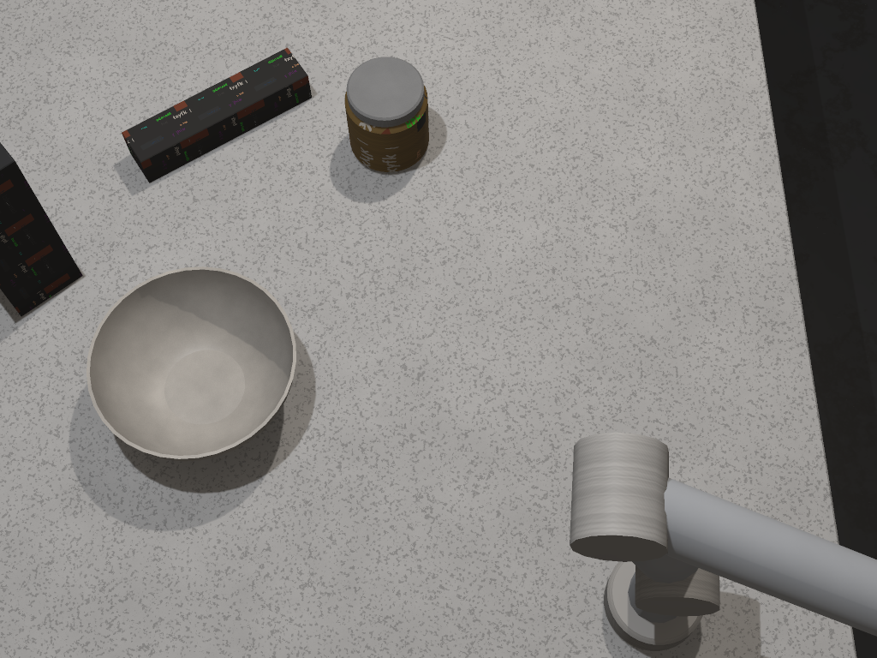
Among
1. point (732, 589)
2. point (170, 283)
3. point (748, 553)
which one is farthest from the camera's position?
point (170, 283)

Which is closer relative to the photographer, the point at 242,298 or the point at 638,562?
the point at 638,562

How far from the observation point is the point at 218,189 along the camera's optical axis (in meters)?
1.257

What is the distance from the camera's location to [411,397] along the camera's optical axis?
1.158m

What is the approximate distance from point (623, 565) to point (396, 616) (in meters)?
0.201

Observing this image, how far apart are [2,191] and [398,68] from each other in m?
0.391

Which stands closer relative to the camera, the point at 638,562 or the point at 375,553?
the point at 638,562

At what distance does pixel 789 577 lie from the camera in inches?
31.89

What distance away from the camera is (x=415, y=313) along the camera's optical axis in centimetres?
119.5

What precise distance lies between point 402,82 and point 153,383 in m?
0.373

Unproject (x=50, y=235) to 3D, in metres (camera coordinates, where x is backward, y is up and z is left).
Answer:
(-1.134, 0.086, 0.357)

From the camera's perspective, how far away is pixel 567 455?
113.1 centimetres

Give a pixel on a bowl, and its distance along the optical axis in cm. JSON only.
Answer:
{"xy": [192, 363], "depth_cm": 117.1}

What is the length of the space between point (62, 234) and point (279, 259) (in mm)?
221

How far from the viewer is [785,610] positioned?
106.9cm

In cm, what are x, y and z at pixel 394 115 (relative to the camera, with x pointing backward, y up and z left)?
(-118.0, 20.4, 4.2)

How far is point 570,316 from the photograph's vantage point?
1191 mm

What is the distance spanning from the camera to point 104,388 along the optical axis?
111.6 centimetres
